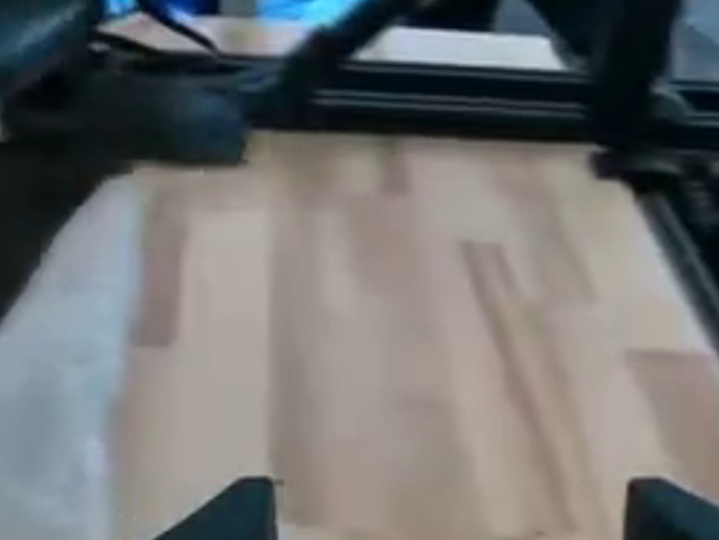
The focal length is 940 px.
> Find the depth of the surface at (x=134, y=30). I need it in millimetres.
718
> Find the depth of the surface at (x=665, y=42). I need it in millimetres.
609
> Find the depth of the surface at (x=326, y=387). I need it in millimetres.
437
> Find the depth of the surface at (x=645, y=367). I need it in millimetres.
465
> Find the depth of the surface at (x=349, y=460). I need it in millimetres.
402
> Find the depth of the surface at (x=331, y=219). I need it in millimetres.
554
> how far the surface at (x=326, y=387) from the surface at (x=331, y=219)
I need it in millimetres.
144
